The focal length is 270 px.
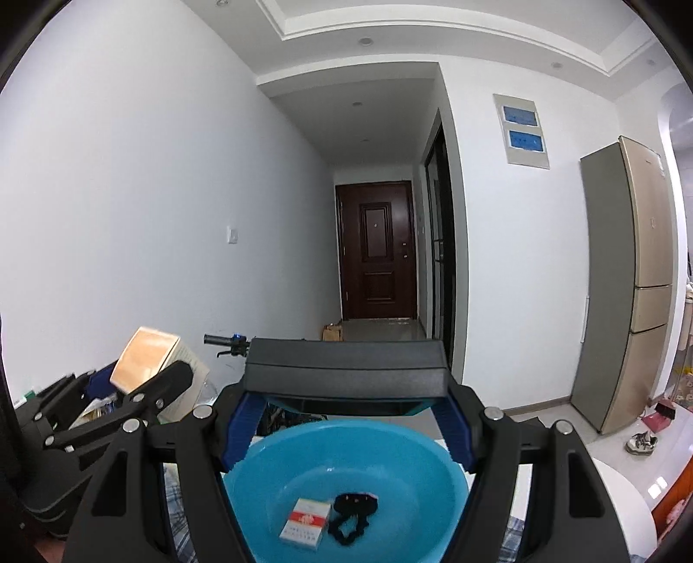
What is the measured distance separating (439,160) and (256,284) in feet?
6.38

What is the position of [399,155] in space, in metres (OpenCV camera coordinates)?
(0.742, -1.878, 3.327)

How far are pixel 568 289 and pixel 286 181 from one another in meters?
2.27

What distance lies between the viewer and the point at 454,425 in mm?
74

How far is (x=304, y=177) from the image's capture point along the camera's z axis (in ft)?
8.44

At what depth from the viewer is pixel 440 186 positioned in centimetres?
229.7

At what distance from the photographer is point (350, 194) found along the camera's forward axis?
13.281 feet

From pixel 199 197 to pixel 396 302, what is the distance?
3554mm

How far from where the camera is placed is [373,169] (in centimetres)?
390.3

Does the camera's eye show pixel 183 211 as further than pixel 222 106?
No

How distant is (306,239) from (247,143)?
133.8 centimetres

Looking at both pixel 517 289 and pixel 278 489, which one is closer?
pixel 278 489

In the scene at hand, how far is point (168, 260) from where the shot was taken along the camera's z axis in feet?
2.79

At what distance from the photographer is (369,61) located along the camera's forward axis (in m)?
1.24

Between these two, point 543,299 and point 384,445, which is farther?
point 543,299

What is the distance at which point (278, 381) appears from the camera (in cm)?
8.4

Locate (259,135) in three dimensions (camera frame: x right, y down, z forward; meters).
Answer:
(-0.588, -1.052, 1.530)

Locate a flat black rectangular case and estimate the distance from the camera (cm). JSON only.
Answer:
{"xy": [347, 375], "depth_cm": 8.4}
